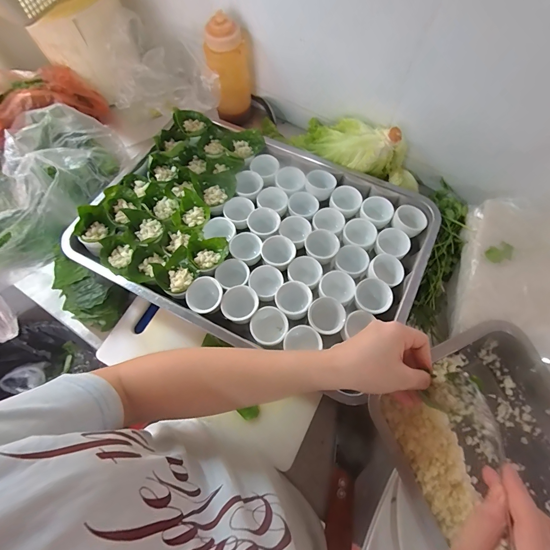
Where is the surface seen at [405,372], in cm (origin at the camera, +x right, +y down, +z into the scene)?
(12.3, 9.1, 30.6)

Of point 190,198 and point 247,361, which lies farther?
point 190,198

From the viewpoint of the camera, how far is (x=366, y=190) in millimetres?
563

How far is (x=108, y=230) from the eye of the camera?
49.5 centimetres

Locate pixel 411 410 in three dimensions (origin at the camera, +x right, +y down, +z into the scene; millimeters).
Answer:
(151, 151, 360)

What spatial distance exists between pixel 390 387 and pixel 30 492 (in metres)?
0.272

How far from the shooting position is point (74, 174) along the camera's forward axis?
0.474 meters

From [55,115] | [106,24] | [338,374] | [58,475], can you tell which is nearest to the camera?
[58,475]

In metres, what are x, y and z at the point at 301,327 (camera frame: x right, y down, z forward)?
(0.035, 0.070, 0.432)

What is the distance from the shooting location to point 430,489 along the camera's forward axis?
0.336m

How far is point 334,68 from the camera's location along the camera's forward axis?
1132 mm

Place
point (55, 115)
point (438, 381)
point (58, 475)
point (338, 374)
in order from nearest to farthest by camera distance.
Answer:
point (58, 475) < point (338, 374) < point (438, 381) < point (55, 115)

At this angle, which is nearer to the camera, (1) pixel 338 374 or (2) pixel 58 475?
(2) pixel 58 475

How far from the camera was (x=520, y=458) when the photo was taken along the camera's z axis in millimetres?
374

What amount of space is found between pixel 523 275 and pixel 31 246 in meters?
0.705

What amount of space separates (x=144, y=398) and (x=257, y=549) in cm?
15.1

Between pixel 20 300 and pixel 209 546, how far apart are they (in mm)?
1032

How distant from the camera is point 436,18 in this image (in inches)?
41.86

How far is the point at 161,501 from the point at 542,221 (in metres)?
0.572

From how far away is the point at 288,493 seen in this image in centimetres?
38.5

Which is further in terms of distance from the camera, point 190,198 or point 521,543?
point 190,198

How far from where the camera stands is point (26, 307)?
979mm

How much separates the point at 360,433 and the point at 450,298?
23.1 cm
